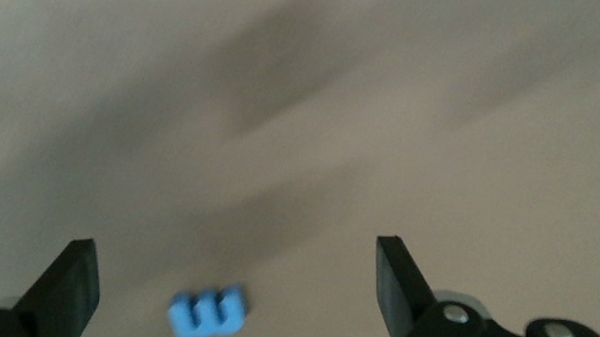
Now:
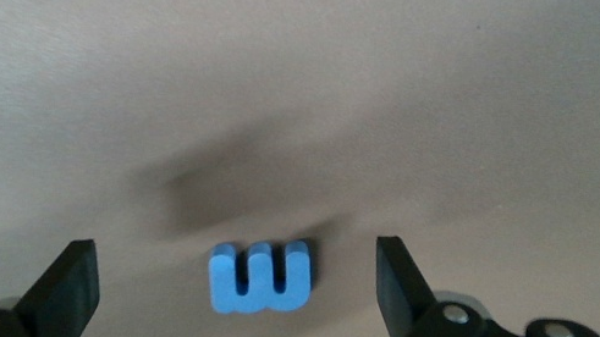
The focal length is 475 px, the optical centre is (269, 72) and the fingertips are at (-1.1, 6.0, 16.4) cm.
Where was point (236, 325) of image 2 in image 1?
out of view
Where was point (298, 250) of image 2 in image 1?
[233, 295]
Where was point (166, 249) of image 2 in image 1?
[137, 296]
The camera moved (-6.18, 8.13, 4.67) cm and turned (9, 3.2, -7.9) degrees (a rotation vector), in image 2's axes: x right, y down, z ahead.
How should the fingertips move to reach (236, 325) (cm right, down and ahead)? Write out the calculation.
Same point in image 1: out of view, so can't triangulate
Depth by eye ≈ 18.4 cm
Right of the camera = (x − centre x) × depth / focal length = (236 − 269) × 18.4 / 475 = -1.3 cm
Down from the camera = (y − centre y) × depth / focal length = (325 − 72) × 18.4 / 475 = 9.8 cm
From the fingertips = (right, down, depth) − fingertips = (-1.3, 9.8, 18.4) − (-1.1, 6.0, 16.4) = (-0.2, 3.8, 2.0) cm
Between the fingers? no
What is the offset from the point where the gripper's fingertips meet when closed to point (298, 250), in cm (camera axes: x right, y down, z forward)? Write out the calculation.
Same point in image 1: (233, 295)
Lens distortion: small
Corrected for the turn = (233, 295) rotated by (-9, -3.2, 7.9) degrees = (163, 386)
Shift in y = 386 − 250 = 136 px
Pixels from centre = 386 − 72 = 314 px
Depth = (focal length × move down − pixels from centre × move ahead) / shift = (475 × 8.13 − 314 × 4.67) / 136 = (3861.75 − 1466.38) / 136 = 2395.37 / 136 = 17.6 cm
Right of the camera = (x − centre x) × depth / focal length = (298 − 269) × 17.6 / 475 = 1.1 cm
Down from the camera = (y − centre y) × depth / focal length = (250 − 72) × 17.6 / 475 = 6.6 cm
From the fingertips = (right, down, depth) − fingertips = (1.1, 6.6, 17.6) − (-1.1, 6.0, 16.4) = (2.2, 0.6, 1.2) cm
Between the fingers? maybe
